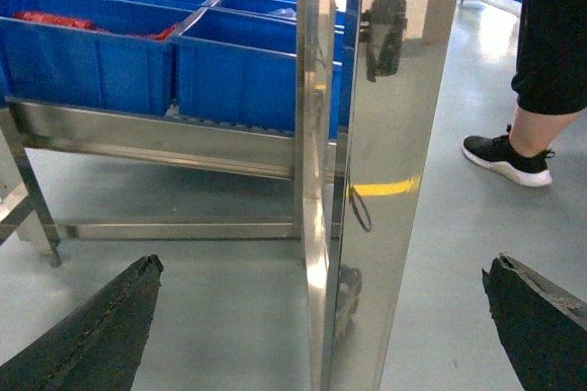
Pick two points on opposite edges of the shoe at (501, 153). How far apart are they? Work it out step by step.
Actual size ~ 28.2 cm
Endpoints: (467, 137), (550, 176)
Size in the image = sqrt((550 - 467)**2 + (176 - 137)**2) = 92 px
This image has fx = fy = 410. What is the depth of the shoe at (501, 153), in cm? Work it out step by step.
Depth = focal length * actual size / size in the image = 410 * 28.2 / 92 = 125.7 cm
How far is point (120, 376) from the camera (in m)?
0.085
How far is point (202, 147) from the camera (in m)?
0.879
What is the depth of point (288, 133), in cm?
90.1
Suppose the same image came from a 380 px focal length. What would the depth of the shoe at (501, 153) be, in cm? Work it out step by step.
Depth = focal length * actual size / size in the image = 380 * 28.2 / 92 = 116.5 cm
